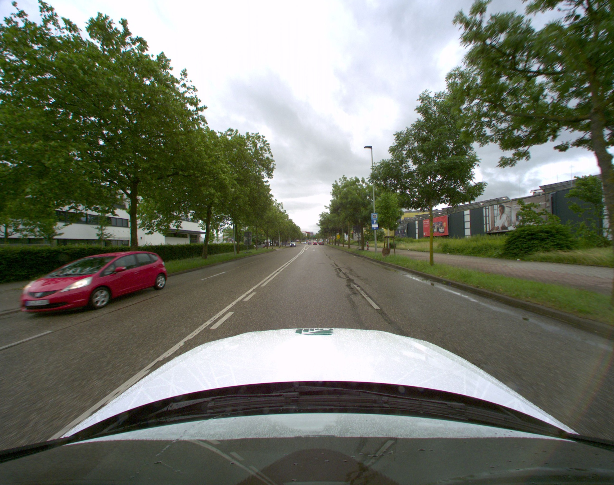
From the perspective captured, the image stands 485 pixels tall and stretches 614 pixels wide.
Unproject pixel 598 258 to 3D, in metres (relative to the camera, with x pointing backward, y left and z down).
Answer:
(-9.40, -11.75, 0.70)

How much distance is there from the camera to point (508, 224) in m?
25.7

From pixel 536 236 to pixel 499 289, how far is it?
9.48 meters

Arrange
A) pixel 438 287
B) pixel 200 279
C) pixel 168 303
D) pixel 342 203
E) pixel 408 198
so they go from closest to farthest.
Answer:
pixel 168 303
pixel 438 287
pixel 200 279
pixel 408 198
pixel 342 203

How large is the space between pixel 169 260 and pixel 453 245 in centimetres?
2014

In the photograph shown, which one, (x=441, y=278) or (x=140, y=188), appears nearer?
(x=441, y=278)

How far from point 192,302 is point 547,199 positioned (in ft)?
98.0

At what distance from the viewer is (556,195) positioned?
68.7ft

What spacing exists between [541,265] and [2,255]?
25058 mm

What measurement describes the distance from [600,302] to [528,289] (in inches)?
48.8

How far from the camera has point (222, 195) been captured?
13915mm

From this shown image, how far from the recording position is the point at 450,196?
11369 millimetres

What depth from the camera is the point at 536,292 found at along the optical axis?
5402 mm

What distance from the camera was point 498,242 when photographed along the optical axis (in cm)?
1547

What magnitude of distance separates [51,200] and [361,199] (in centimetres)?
2335

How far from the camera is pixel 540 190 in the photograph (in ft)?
86.3

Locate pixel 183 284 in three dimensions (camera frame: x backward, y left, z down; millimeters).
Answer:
(-9587, 5312, 1789)

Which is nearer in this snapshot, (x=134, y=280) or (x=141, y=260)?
(x=134, y=280)

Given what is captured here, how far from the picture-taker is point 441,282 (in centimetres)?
851

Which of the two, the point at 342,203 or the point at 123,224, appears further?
the point at 123,224

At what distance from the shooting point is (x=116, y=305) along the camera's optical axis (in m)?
6.52

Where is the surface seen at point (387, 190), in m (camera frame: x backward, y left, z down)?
(-13.05, -4.33, -2.86)

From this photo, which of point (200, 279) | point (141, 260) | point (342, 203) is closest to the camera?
point (141, 260)
